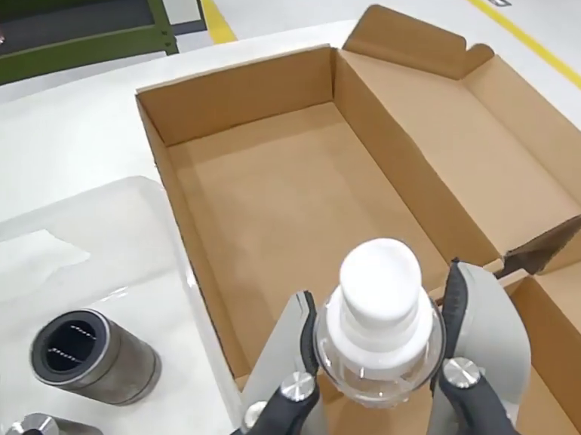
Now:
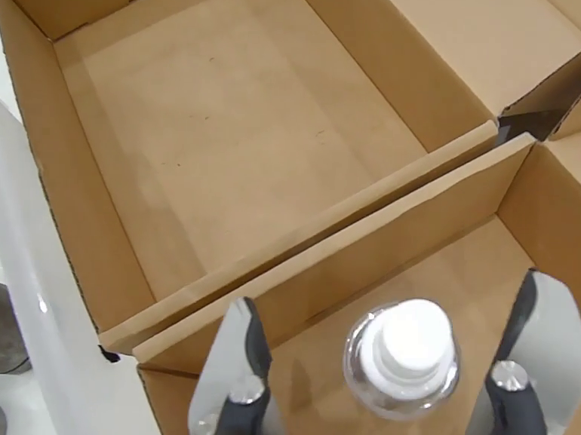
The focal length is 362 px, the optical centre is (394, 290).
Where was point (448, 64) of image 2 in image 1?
[474, 218]
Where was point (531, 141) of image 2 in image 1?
[525, 274]
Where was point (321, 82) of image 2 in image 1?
[376, 207]
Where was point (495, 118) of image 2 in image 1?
[502, 257]
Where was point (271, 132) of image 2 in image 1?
[338, 240]
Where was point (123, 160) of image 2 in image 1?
[224, 248]
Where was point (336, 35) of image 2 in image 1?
[387, 174]
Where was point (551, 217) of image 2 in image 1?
[538, 322]
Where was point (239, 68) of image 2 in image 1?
[316, 190]
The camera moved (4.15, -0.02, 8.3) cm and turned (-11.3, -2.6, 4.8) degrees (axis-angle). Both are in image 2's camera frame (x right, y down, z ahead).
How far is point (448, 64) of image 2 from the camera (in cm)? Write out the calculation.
Same point in image 1: (474, 218)
Lens distortion: small
Corrected for the turn = (474, 218) rotated by (11.3, 2.6, -4.8) degrees = (487, 131)
Parallax in y = 131 - 64 = 67 px
Pixels from centre = 131 - 290 = -159 px
Depth = (focal length * move down - pixels from centre * move ahead) / parallax = (362 * (-0.02) - (-159) * 8.3) / 67 = (-7.24 - (-1319.7)) / 67 = 1312.46 / 67 = 19.6 cm
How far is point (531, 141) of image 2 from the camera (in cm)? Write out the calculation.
Same point in image 1: (525, 274)
Lens distortion: small
Corrected for the turn = (525, 274) rotated by (11.3, 2.6, -4.8) degrees = (544, 188)
Parallax in y = 188 - 141 = 47 px
Pixels from centre = 188 - 290 = -102 px
Depth = (focal length * move down - pixels from centre * move ahead) / parallax = (362 * (-0.02) - (-102) * 8.3) / 47 = (-7.24 - (-846.6)) / 47 = 839.36 / 47 = 17.9 cm
